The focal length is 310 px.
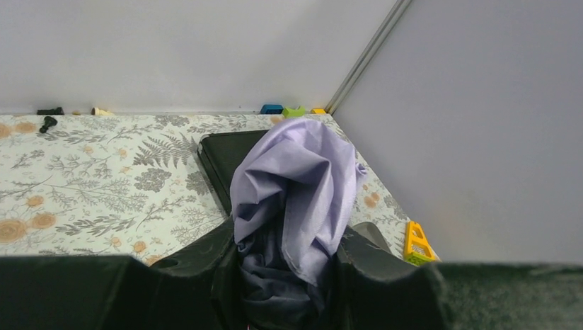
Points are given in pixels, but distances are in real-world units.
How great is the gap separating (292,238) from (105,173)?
1.909 ft

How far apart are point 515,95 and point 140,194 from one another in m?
0.826

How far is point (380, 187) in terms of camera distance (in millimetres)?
922

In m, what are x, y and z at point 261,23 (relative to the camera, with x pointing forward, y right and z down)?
(0.683, -0.068, -0.316)

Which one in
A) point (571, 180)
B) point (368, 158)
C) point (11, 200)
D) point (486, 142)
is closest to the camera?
point (11, 200)

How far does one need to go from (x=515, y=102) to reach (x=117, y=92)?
2.889 ft

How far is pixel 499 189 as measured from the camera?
0.730 metres

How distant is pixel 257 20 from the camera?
2.206 feet

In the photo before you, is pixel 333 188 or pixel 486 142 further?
pixel 486 142

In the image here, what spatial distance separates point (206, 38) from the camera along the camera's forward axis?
2.116 feet

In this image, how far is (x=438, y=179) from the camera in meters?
0.838

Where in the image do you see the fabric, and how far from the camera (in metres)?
(301,180), 0.091 metres

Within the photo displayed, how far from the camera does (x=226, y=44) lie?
0.681 metres

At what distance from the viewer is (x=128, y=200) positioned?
54.0 centimetres

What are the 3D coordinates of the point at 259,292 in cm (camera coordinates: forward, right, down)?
(8.8, -0.9, 3.7)

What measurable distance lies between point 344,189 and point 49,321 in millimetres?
73

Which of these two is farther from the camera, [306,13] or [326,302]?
[306,13]

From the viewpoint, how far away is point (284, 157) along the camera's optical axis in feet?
0.300
